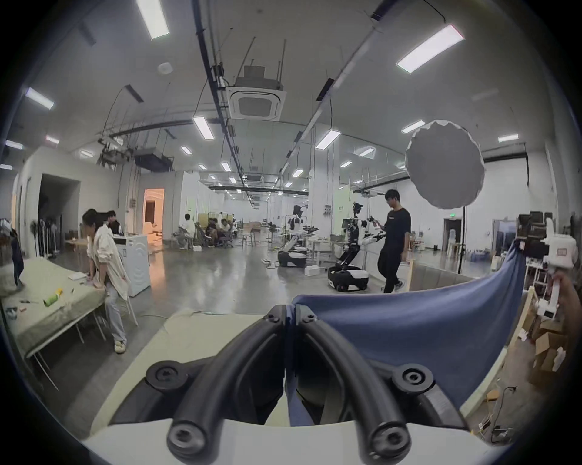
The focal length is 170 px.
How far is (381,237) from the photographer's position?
9.060ft

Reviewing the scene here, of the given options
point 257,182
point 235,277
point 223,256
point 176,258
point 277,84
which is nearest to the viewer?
point 277,84

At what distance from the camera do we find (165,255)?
4.37 meters

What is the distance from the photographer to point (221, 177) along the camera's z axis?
26.216 ft

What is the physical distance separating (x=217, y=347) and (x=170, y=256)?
15.687 feet

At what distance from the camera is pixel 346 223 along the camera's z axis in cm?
296.3

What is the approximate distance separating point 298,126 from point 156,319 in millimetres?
7625

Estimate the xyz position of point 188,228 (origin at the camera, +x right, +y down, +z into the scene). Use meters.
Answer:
(-3.767, -0.193, 5.621)

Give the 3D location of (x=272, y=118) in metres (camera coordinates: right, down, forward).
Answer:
(-0.381, -2.401, 3.062)

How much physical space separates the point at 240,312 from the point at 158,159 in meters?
6.34

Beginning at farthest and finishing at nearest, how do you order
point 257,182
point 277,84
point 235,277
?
point 257,182
point 235,277
point 277,84

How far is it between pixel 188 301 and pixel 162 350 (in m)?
1.67

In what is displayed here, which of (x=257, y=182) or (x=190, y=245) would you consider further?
(x=257, y=182)

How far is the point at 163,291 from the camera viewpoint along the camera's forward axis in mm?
2114

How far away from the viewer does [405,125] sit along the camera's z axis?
15.844 feet

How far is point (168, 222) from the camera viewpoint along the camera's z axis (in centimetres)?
599.3

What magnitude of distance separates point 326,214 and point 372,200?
3.00m

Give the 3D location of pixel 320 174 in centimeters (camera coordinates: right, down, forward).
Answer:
(118.6, -235.2, 651.9)

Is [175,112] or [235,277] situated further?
[175,112]

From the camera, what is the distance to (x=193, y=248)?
5.46 m

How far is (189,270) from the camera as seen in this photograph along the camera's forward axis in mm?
3385

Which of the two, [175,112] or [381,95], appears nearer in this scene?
[381,95]

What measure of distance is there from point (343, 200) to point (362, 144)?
5.12 m
